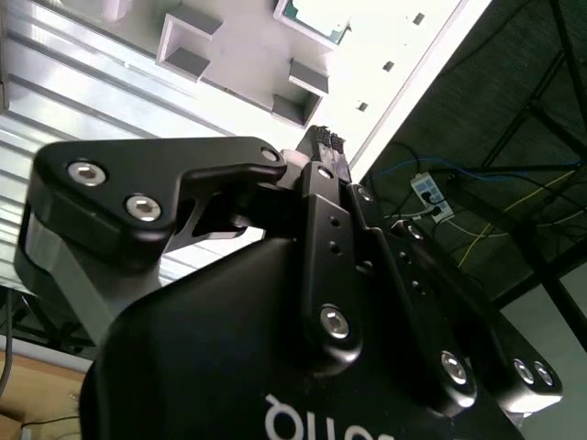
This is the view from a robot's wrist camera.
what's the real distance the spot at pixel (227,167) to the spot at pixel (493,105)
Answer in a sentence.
I get 1.253 metres.
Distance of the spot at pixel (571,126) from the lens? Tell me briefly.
Around 1.122 metres.
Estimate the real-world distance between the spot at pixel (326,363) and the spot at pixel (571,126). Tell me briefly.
Straight line: 1.404 metres.
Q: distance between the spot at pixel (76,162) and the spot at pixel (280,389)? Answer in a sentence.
It's about 0.061 metres.
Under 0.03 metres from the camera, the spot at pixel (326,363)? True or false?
false
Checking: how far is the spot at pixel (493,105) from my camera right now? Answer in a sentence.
I'd estimate 1.122 metres.
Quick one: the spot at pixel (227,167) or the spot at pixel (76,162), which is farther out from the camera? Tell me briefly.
Farther: the spot at pixel (227,167)
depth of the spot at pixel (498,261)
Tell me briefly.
1.510 metres.
